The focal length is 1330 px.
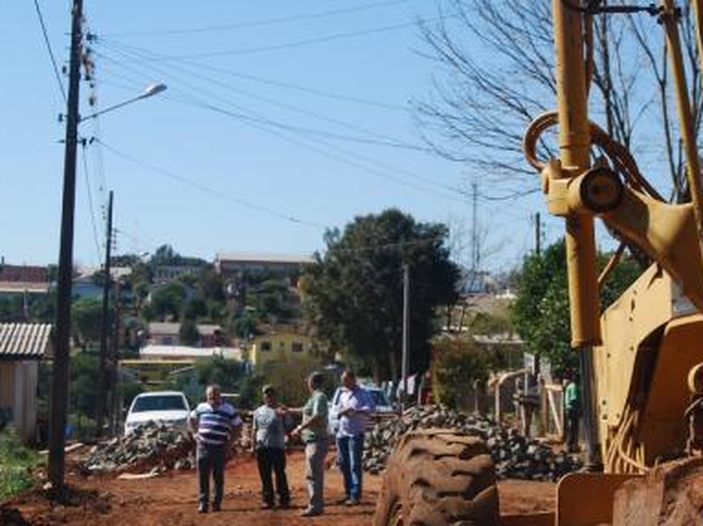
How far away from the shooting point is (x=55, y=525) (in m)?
17.7

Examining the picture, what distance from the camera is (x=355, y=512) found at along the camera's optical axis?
18.9 meters

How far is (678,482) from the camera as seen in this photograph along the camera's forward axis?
306 cm

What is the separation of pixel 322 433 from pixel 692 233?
47.6ft

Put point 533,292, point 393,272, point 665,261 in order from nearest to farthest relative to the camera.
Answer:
point 665,261 < point 533,292 < point 393,272

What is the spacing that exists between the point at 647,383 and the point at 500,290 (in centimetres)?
6395

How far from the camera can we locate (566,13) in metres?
4.82

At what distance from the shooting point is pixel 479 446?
238 inches

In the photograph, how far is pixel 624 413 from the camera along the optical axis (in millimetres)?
6085

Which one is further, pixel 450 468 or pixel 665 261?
pixel 450 468

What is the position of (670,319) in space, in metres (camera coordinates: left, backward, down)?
(-1.38, -5.70, 0.25)

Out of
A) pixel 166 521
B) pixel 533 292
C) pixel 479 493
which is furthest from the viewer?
pixel 533 292

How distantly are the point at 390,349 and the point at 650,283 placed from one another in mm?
53640

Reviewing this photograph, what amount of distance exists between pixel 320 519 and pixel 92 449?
68.2 ft

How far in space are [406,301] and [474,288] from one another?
1051cm

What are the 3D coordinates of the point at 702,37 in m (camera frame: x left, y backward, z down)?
(-0.95, -3.60, -0.61)

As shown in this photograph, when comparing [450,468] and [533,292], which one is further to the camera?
[533,292]

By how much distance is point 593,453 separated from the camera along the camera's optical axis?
6.68 metres

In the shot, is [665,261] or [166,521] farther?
[166,521]

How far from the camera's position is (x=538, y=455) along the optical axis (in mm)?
24532

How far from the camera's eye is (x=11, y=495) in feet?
74.3

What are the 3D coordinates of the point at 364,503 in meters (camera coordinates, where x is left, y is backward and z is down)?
(-0.20, -20.57, 3.72)

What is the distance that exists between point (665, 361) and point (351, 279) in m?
54.2
